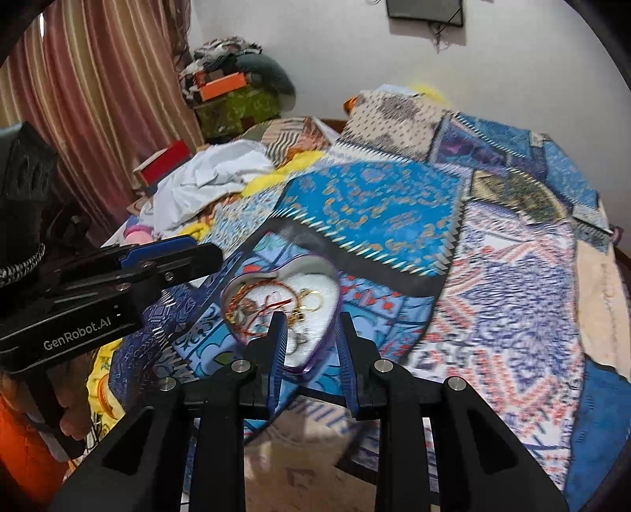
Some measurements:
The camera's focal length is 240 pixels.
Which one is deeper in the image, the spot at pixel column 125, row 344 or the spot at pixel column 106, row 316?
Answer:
spot at pixel column 125, row 344
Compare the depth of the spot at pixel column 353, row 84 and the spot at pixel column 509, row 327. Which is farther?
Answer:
spot at pixel column 353, row 84
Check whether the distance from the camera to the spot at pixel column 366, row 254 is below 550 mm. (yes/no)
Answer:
yes
